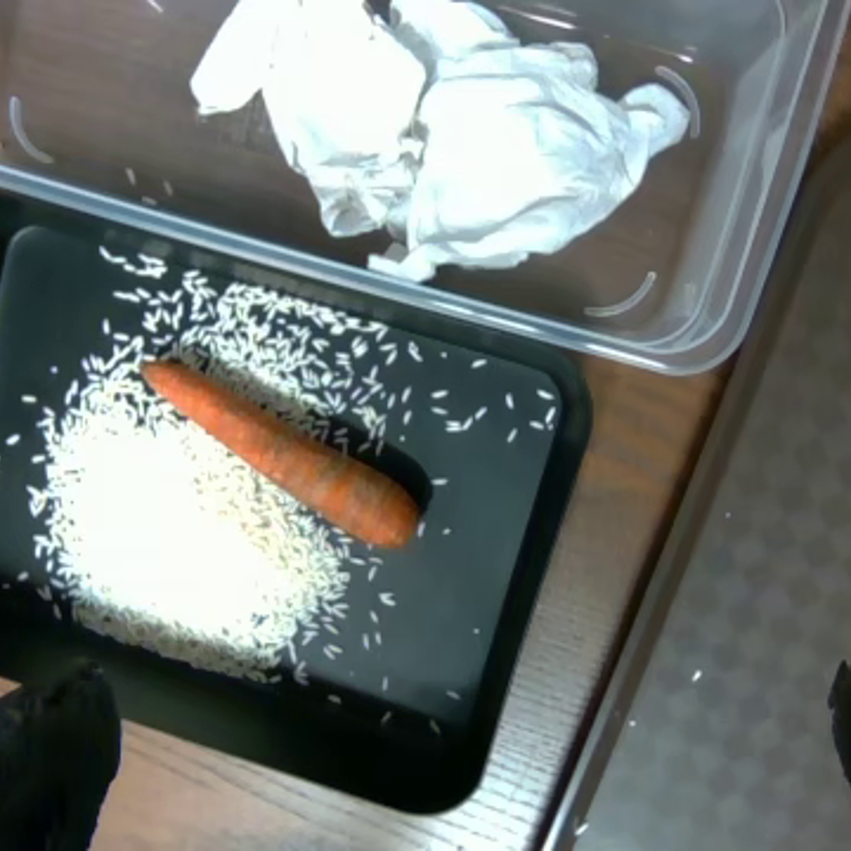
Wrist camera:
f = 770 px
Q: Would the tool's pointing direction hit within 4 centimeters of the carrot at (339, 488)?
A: No
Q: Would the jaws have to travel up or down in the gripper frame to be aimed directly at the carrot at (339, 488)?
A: Down
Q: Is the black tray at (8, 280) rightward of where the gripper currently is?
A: No
